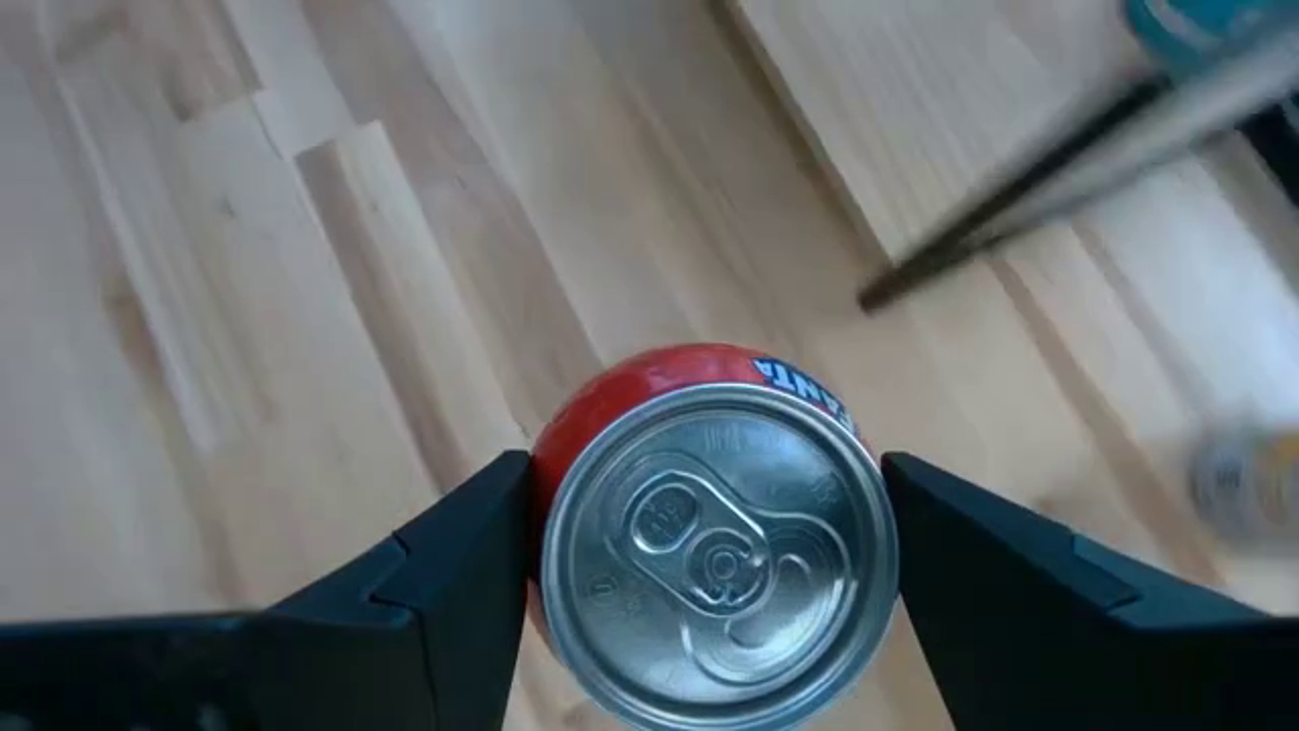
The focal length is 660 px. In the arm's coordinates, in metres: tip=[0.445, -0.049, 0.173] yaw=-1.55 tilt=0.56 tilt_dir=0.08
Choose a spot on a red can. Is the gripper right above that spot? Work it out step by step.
Red can: pixel (709, 539)
Going straight down, the gripper lands at: (725, 479)
Error right in the picture ≈ -0.003 m
Error up in the picture ≈ -0.009 m
Picture right, in the arm's axes = (cos(yaw), sin(yaw)) = (cos(-1.55), sin(-1.55)) = (0.021, -1.000)
Picture up, in the arm's axes = (-sin(yaw), cos(yaw)) = (1.000, 0.021)
Move = error right × picture right + error up × picture up = -0.003 × (0.021, -1.000) + (-0.009) × (1.000, 0.021) = (-0.009, 0.003) m
Goal = tip + move = (0.445, -0.049) + (-0.009, 0.003) = (0.436, -0.046) m
Distance to move = √((-0.009)² + 0.003²) = 0.009 m
Lined up (within 0.02 m)? 0.009 < 0.02, so yes
